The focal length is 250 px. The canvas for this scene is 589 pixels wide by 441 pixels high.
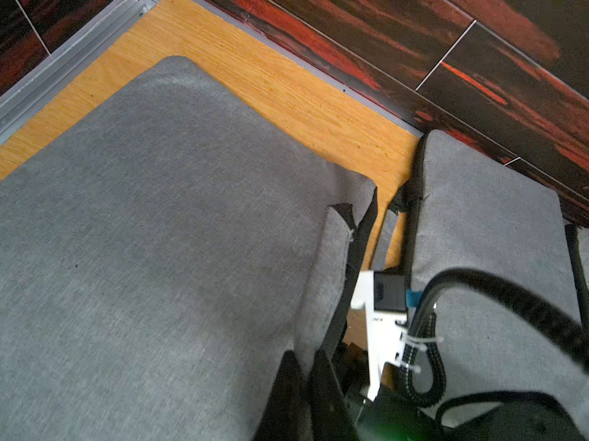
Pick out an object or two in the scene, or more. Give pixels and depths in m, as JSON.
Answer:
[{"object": "soft laptop bag", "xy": [129, 247], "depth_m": 0.226}]

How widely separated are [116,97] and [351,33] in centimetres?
32.9

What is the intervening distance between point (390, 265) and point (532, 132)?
31.9cm

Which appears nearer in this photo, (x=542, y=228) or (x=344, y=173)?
(x=344, y=173)

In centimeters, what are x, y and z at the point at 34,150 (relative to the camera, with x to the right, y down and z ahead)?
(-26.8, -6.8, 25.5)

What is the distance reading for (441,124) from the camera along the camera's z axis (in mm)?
435

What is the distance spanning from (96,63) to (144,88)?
8.2 cm

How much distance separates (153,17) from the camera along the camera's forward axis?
1.167 ft

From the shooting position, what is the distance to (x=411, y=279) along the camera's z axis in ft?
0.996

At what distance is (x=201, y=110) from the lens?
296 millimetres

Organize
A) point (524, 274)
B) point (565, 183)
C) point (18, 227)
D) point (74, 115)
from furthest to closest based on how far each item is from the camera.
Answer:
point (565, 183) > point (524, 274) > point (74, 115) > point (18, 227)

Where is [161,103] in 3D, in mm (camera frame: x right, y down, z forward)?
(-154, -127, 286)

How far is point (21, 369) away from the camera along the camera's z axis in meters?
0.181

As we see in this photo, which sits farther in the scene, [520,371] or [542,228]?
[542,228]

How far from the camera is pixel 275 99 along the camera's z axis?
0.375m

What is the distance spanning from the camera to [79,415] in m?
0.182

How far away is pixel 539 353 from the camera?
1.029 ft

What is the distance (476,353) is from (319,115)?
365 mm
